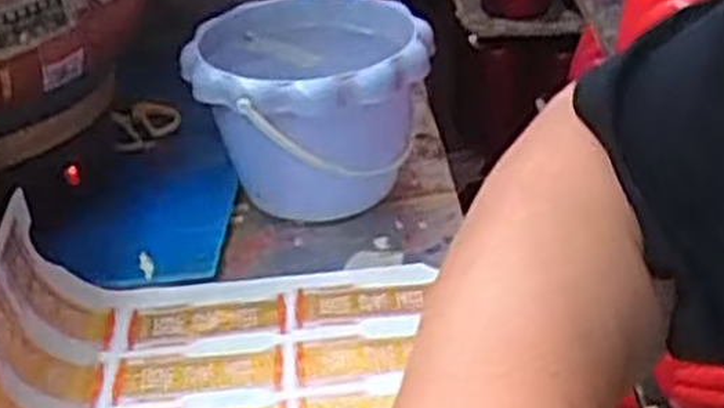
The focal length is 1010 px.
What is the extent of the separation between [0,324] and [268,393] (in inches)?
5.76

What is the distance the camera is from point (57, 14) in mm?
568

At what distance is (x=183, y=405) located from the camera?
1.751 ft

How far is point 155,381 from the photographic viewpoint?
1.824 feet

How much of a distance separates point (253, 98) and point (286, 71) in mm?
143

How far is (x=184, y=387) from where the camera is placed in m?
0.548

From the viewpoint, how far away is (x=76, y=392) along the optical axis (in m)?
0.553

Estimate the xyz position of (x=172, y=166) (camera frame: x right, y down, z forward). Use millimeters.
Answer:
(-147, -29, 780)

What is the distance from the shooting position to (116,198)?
71.0 centimetres

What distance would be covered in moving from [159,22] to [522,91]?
1.881 ft

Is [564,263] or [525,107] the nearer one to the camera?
[564,263]

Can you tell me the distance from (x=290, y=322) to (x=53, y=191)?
189 millimetres

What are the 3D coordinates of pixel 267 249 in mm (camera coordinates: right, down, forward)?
(-63, 30, 669)

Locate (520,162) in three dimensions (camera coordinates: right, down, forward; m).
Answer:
(0.059, -0.015, 0.381)

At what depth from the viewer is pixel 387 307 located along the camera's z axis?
0.604m

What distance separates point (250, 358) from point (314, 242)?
0.126 m

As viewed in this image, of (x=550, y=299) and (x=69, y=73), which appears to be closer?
(x=550, y=299)

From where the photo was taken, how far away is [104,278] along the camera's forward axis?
630 mm

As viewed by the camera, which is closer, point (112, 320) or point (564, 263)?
point (564, 263)

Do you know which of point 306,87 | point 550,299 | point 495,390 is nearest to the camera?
point 495,390

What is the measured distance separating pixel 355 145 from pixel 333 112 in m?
0.033

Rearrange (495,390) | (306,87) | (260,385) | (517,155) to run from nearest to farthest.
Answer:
(495,390)
(517,155)
(260,385)
(306,87)

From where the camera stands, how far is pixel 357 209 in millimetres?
696
